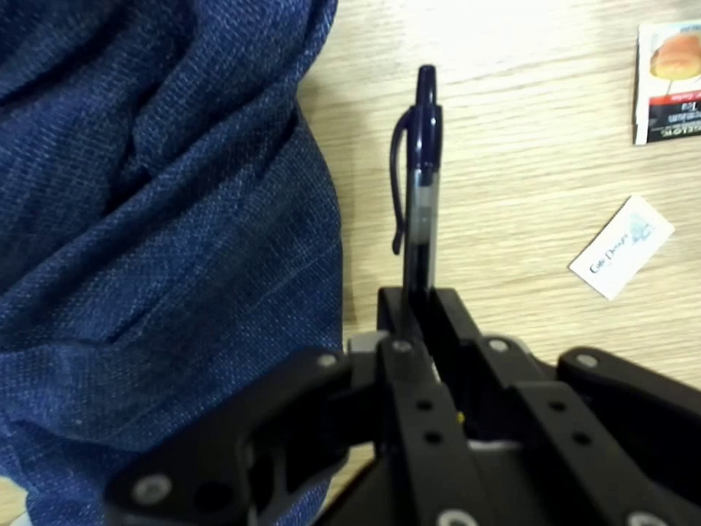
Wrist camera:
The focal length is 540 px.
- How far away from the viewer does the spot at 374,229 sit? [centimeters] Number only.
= 33.3
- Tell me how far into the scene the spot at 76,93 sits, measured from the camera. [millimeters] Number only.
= 212
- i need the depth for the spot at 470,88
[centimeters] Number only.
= 30.9
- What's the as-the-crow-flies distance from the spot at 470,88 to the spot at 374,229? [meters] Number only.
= 0.097
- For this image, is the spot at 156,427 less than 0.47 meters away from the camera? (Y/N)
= Y
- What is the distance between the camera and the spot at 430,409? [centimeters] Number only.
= 9.8
